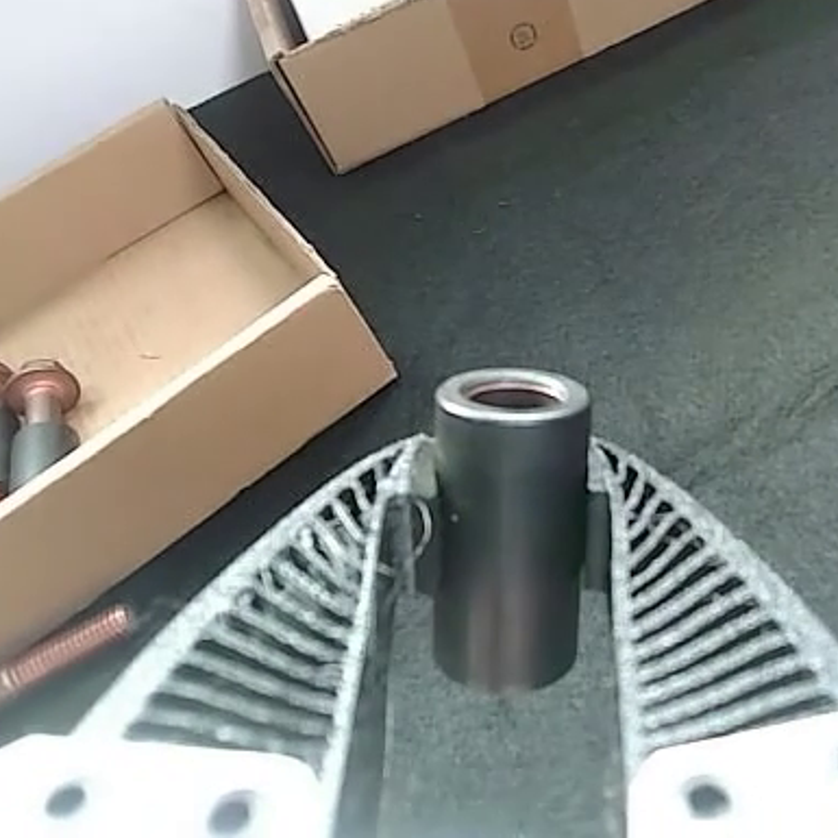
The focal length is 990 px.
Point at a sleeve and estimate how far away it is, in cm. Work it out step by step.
Location: (510, 545)
Edges: (505, 691), (514, 369)
Span in pixels = sqrt((514 - 505)^2 + (691 - 369)^2) = 322 px
Real span: about 4.1 cm
Distance from the camera = focal length * real span / span in pixels = 990 * 4.1 / 322 = 12.6 cm
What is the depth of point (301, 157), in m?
0.392
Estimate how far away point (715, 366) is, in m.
0.261
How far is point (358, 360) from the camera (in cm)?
27.6
